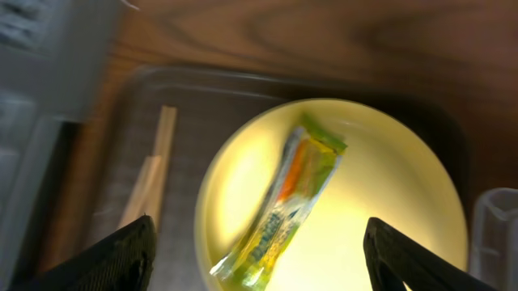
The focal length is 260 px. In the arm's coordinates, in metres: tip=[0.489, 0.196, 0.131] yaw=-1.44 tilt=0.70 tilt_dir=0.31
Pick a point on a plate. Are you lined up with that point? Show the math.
Plate: pixel (391, 185)
Spot straight below the gripper: (278, 226)
Offset right in the image ~ 0.088 m
Offset up in the image ~ 0.031 m
Image right, in the arm's axes = (cos(yaw), sin(yaw)) = (cos(-1.44), sin(-1.44)) = (0.130, -0.991)
Image up, in the arm's axes = (-sin(yaw), cos(yaw)) = (0.991, 0.130)
Move = offset right * image right + offset up * image up = 0.088 * (0.130, -0.991) + 0.031 * (0.991, 0.130) = (0.042, -0.083) m
Target = tip + move = (0.489, 0.196) + (0.042, -0.083) = (0.531, 0.113) m
Length of the move = sqrt(0.042**2 + (-0.083)**2) = 0.093 m
Lined up (within 0.02 m)? 0.093 >= 0.02, so no
